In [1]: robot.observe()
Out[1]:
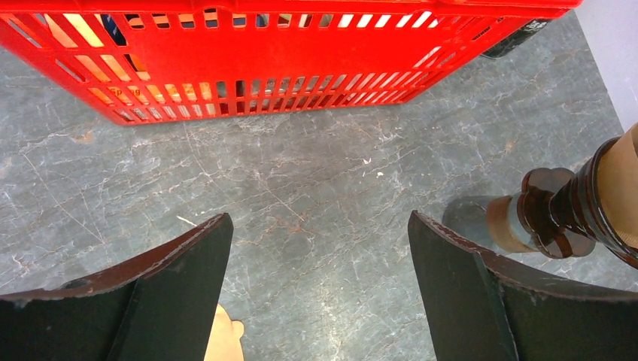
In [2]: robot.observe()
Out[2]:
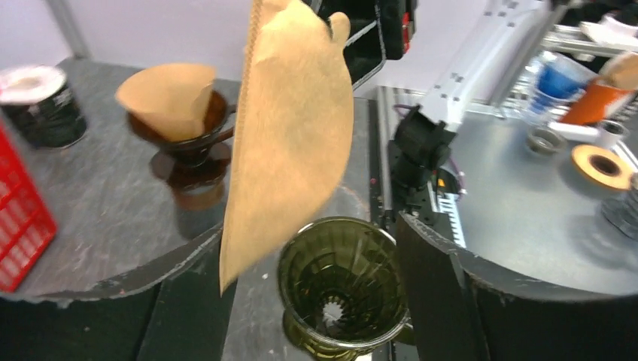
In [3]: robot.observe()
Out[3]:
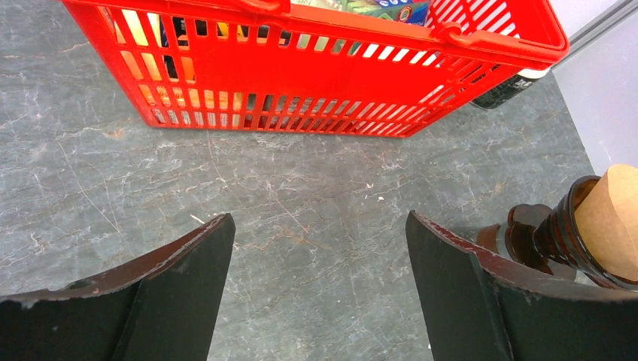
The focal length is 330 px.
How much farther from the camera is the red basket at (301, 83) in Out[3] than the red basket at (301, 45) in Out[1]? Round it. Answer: 7 cm
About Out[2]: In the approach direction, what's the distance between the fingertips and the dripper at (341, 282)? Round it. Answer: 4 cm
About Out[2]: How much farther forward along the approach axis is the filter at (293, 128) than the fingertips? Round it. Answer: 2 cm
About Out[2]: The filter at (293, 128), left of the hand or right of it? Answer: left
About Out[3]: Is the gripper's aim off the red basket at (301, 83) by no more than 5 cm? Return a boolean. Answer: false
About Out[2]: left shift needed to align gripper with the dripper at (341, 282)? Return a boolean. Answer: false
